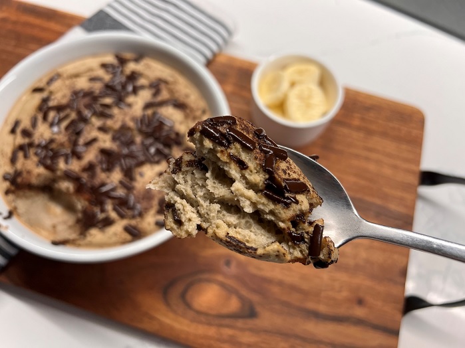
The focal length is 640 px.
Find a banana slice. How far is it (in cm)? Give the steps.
Position in the image: (305, 103)
Edge pixels: (284, 108), (325, 97)
Size in pixels = √((325 - 284)² + (108 - 97)²) = 42 px
Real size ≈ 3.3 cm
Depth = focal length · real size / size in pixels = 640 · 3.3 / 42 = 50.3 cm
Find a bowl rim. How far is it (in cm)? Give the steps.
Position in the image: (285, 121)
Edge pixels: (252, 74), (338, 109)
Size in pixels = √((338 - 252)² + (109 - 74)²) = 93 px
Real size ≈ 7.1 cm
Depth = focal length · real size / size in pixels = 640 · 7.1 / 93 = 48.9 cm
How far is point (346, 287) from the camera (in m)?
0.469
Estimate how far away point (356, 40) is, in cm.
59.7
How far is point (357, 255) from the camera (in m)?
0.476
